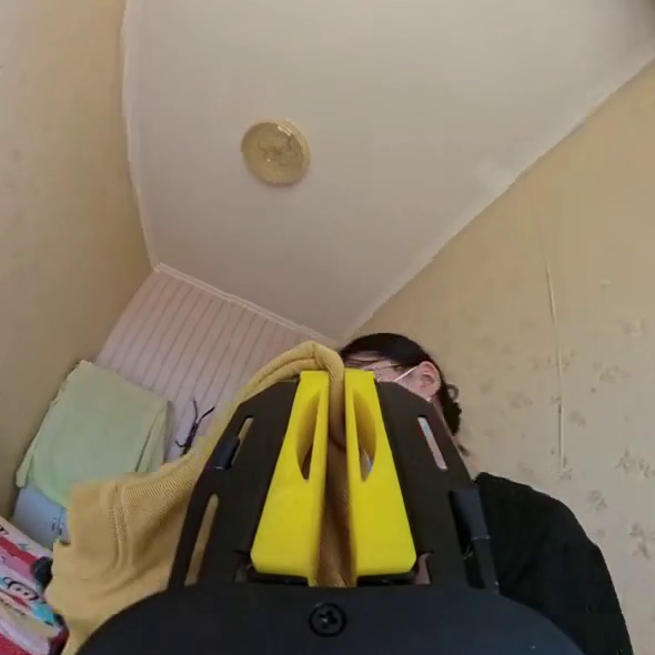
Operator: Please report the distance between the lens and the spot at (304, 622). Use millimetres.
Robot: About 39 mm
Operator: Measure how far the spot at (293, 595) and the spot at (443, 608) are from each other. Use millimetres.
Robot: About 28 mm
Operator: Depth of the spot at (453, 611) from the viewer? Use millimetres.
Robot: About 39 mm
